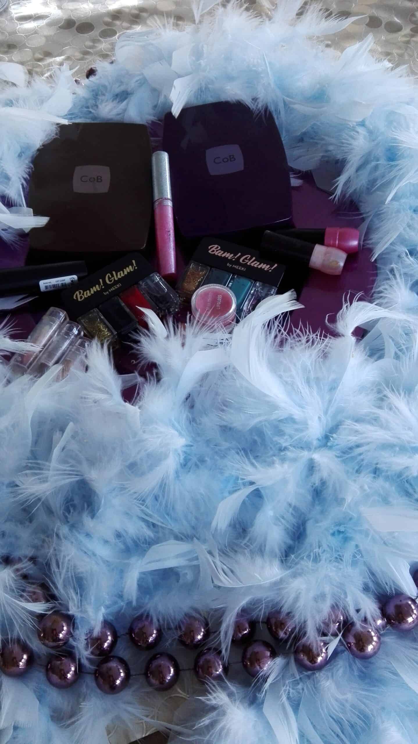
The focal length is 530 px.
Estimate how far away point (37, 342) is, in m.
0.377
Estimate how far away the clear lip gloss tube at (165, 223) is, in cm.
44.0
